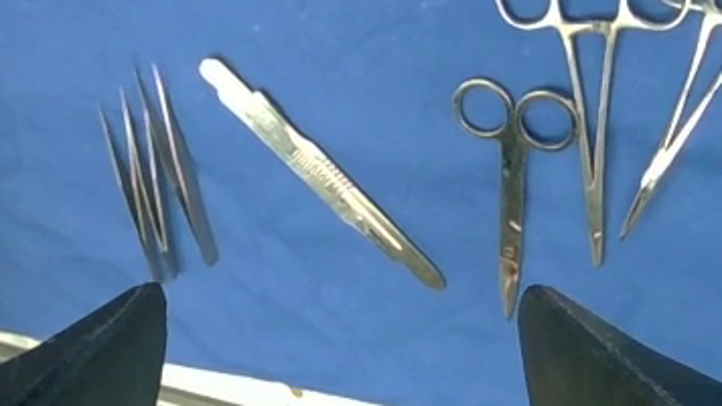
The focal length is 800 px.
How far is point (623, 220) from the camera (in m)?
0.34
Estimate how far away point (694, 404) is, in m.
0.09
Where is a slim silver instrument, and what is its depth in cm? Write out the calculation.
Position in the image: (254, 106)
Edges: (203, 60), (439, 288)
Size in the image = sqrt((439 - 203)**2 + (288 - 60)**2) = 328 px
True size ~ 16.2 cm
Depth = focal length * true size / size in the image = 800 * 16.2 / 328 = 39.5 cm
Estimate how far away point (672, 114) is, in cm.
30.2
